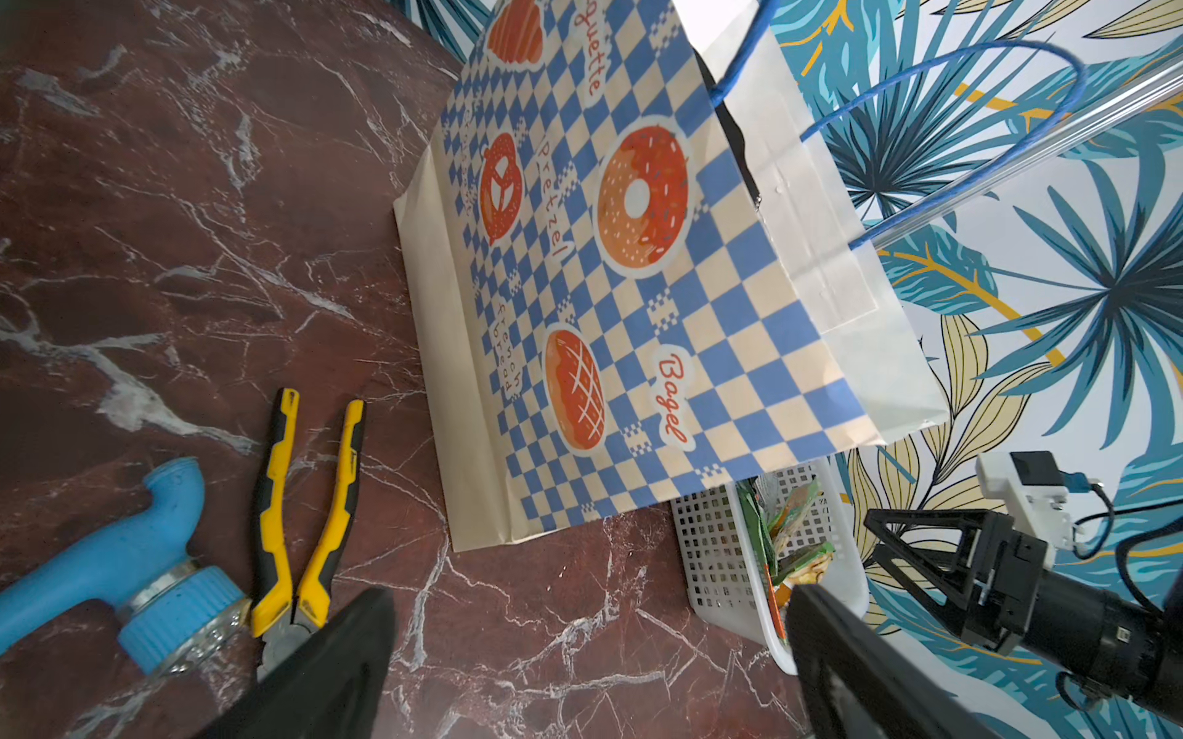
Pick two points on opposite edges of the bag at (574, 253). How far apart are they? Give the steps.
Actual size ≈ 31.4 cm
Edges: (411, 298), (840, 181)
Apparent size = √((840 - 411)² + (298 - 181)²) = 445 px
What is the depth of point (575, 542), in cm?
37.2
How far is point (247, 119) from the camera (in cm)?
30.5
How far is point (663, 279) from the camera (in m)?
0.142
